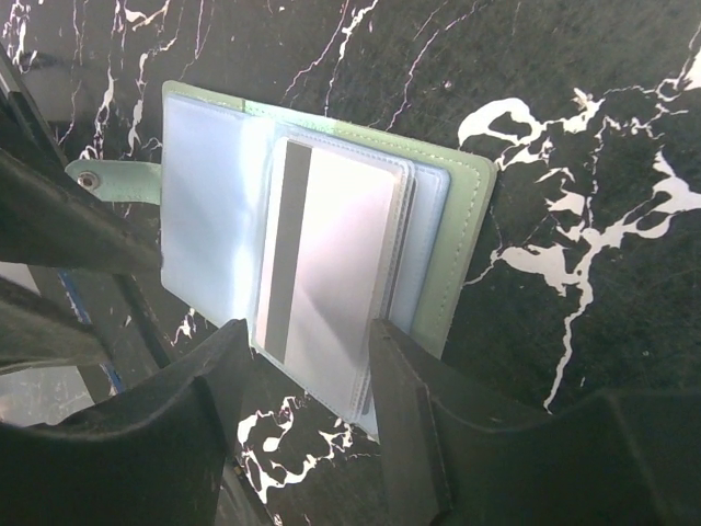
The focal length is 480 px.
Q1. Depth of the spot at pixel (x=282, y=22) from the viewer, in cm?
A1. That's 17.0 cm.

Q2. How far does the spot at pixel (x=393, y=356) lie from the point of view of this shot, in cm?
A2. It's roughly 11.4 cm from the lens.

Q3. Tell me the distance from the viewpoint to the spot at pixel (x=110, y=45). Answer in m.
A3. 0.250 m or so.

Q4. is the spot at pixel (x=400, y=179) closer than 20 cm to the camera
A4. yes

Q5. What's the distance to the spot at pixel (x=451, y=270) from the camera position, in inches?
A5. Somewhere near 5.6 in.

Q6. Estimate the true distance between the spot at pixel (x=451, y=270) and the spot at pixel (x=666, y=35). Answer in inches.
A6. Close to 2.9 in.

